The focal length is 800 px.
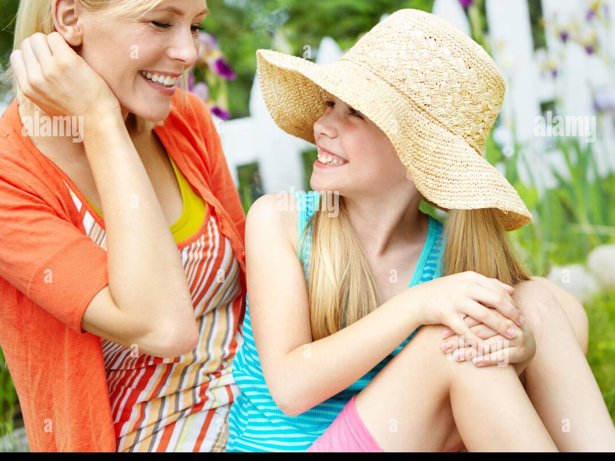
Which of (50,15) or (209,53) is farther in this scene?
(209,53)

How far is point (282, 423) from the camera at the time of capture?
6.42 ft

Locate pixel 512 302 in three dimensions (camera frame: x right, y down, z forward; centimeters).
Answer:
(46, 16, 177)

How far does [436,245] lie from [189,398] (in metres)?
0.75

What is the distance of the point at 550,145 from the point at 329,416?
2.52 meters

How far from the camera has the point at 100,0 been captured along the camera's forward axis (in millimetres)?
1745

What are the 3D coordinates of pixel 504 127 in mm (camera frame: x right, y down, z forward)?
(955, -497, 3846)

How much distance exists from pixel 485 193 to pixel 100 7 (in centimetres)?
98

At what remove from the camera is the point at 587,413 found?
189cm

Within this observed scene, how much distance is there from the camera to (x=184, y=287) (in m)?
1.73

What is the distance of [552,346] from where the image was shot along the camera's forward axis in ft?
6.35

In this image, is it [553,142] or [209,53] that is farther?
[553,142]

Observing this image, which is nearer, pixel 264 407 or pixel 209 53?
pixel 264 407

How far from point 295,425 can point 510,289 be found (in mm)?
621

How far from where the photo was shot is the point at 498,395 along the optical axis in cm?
169

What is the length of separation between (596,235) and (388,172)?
6.98 feet

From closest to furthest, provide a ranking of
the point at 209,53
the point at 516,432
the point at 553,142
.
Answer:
the point at 516,432
the point at 209,53
the point at 553,142

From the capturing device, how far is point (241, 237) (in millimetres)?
2299

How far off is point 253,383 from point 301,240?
0.38 metres

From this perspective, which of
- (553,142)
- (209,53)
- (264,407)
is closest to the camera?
(264,407)

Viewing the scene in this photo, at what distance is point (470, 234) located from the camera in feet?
6.63

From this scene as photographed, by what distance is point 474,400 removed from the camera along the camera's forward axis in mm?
1699

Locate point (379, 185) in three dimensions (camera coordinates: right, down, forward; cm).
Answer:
(18, -11, 201)
